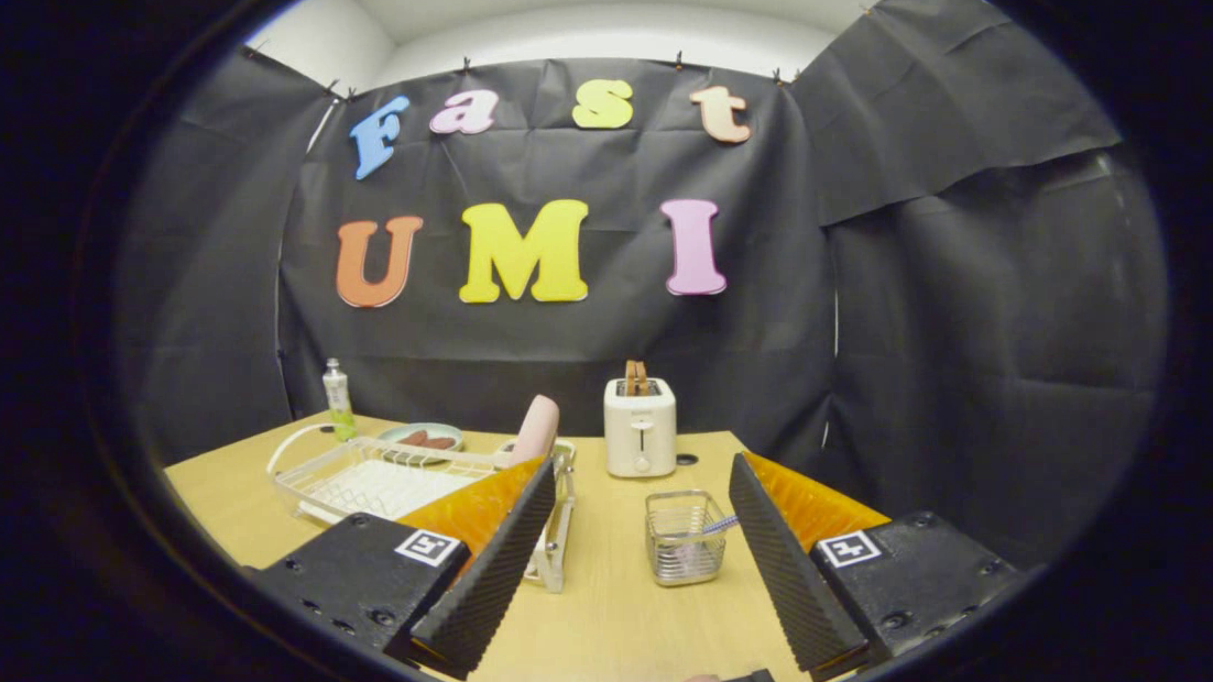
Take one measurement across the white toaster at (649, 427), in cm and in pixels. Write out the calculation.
Physical size ≈ 11.5 cm
Edges: (604, 427), (675, 427)
Apparent size = 675 − 604 = 71 px
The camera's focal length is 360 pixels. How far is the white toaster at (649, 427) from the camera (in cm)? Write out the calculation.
Distance = focal length × physical size ÷ apparent size = 360 × 11.5 ÷ 71 = 58.3 cm
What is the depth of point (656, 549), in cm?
26.7
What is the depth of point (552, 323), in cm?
84.9
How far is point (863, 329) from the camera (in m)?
0.831
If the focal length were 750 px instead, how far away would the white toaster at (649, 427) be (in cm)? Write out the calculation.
Distance = focal length × physical size ÷ apparent size = 750 × 11.5 ÷ 71 = 121.5 cm
